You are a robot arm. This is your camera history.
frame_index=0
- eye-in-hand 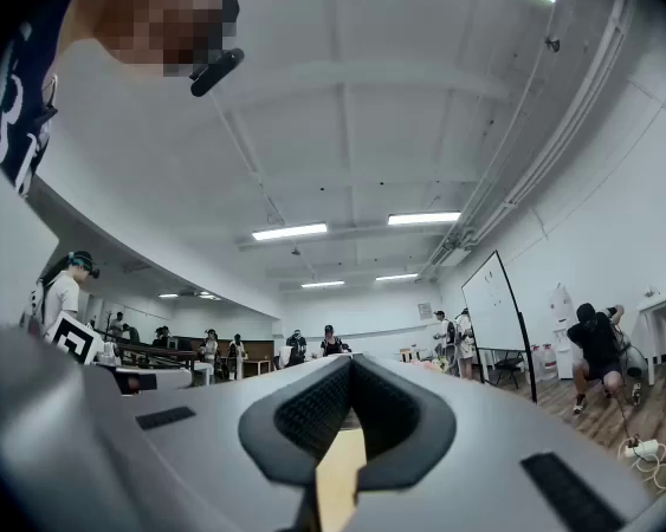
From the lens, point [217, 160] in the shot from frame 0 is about 255 cm away.
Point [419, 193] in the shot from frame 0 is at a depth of 325 cm.
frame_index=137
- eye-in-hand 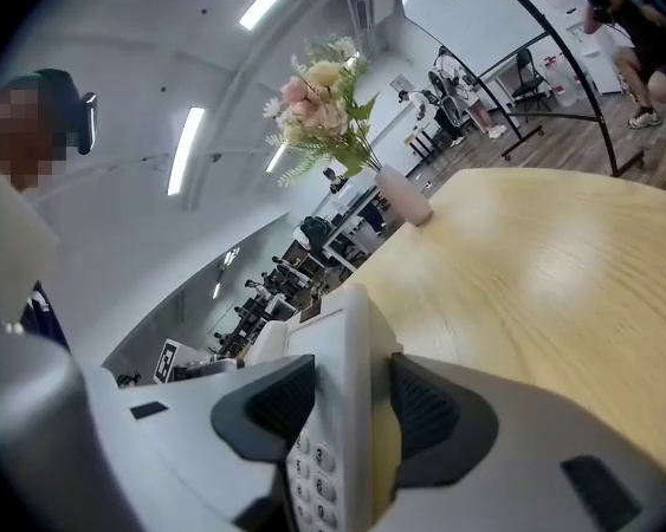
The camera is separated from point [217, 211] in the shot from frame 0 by 351 cm.
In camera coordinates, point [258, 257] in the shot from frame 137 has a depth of 714 cm.
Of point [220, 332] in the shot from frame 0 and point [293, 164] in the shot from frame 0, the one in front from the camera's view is point [293, 164] in the shot from frame 0.
